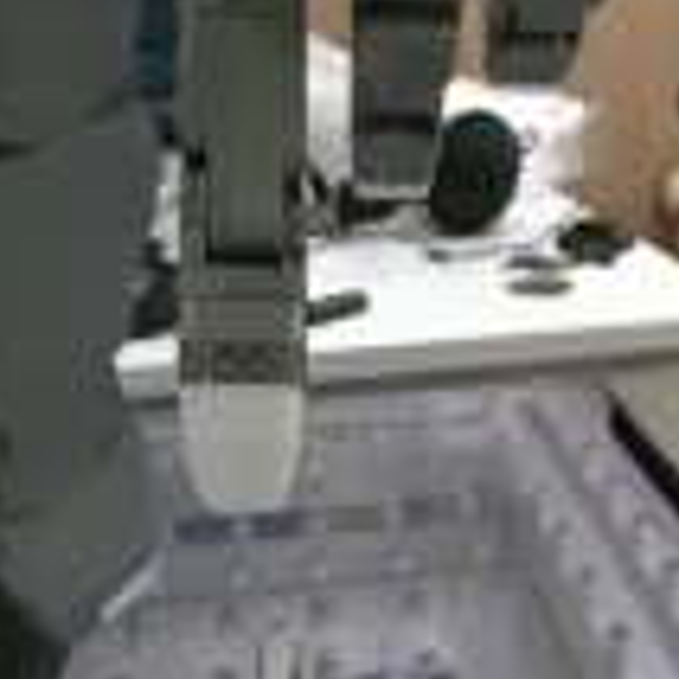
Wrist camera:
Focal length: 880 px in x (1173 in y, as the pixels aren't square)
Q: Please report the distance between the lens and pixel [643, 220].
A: 254.0 centimeters.
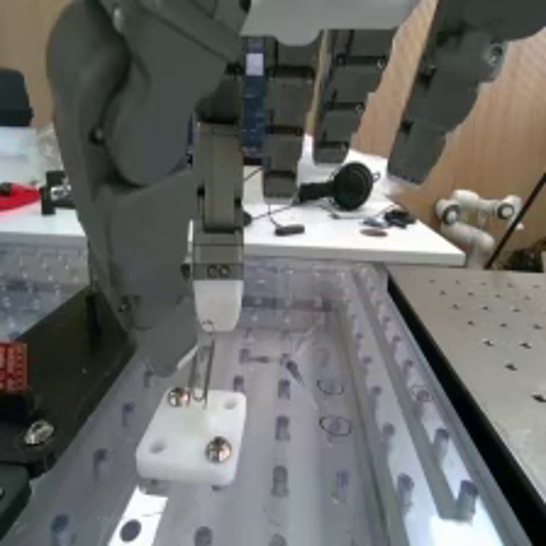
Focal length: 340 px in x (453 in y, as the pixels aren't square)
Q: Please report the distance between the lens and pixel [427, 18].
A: 217.0 centimeters.
